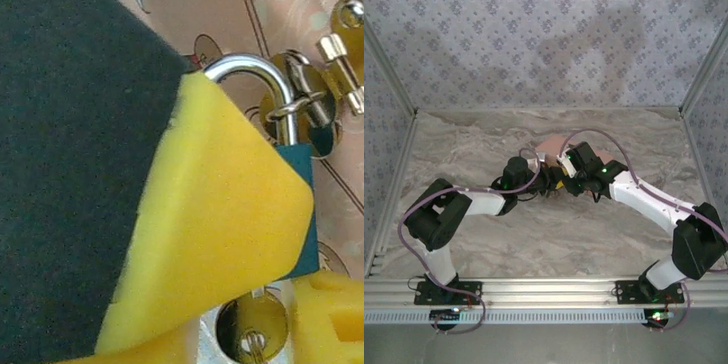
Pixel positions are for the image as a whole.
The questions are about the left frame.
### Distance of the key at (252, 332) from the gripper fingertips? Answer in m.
0.014 m.

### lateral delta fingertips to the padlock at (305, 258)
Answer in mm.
11 mm right.

